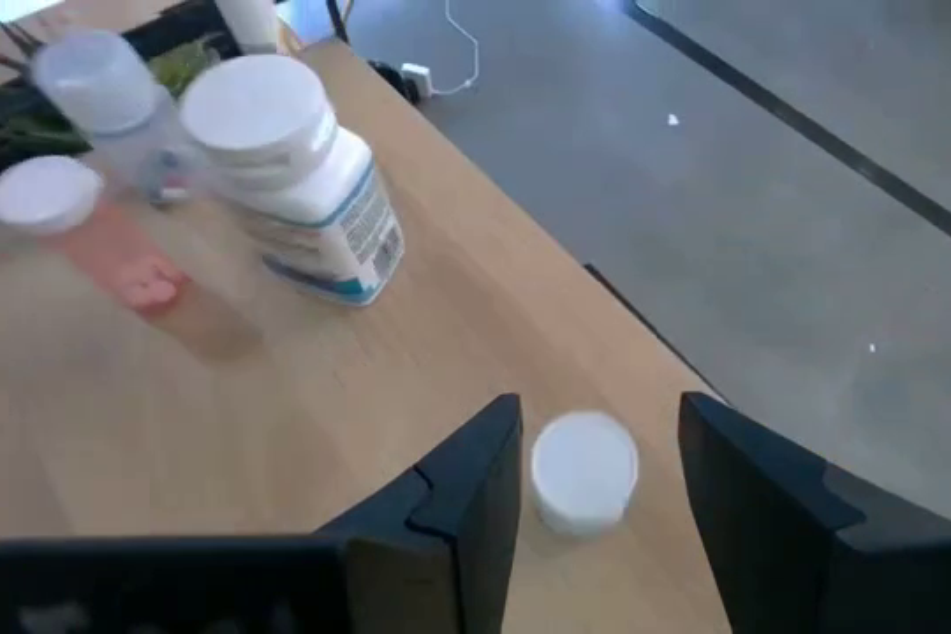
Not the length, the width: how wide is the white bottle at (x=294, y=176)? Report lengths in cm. 4.7
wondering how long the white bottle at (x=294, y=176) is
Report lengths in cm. 8.9
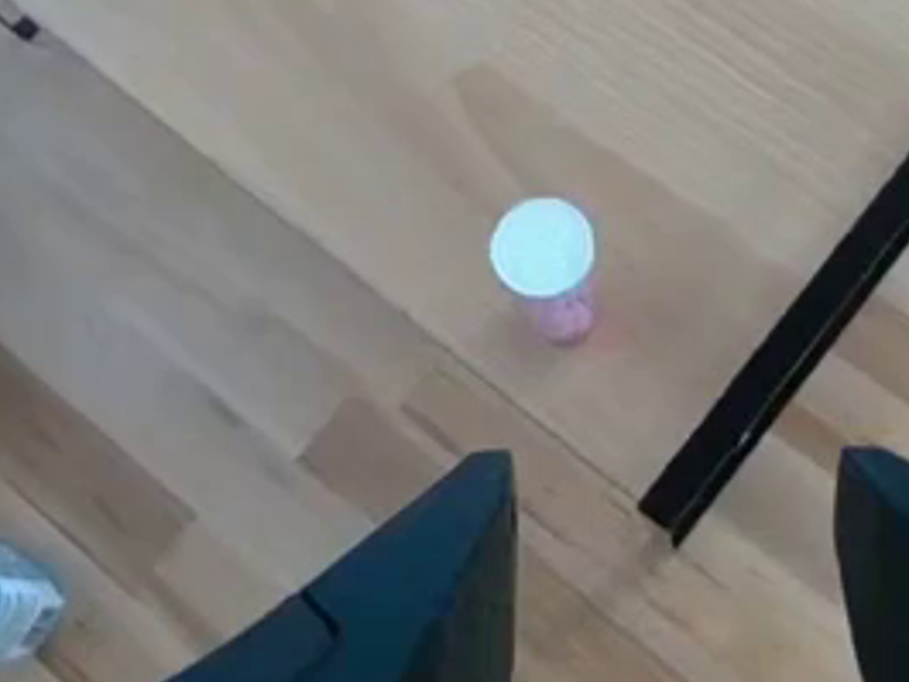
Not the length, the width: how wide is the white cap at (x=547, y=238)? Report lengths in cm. 2.6
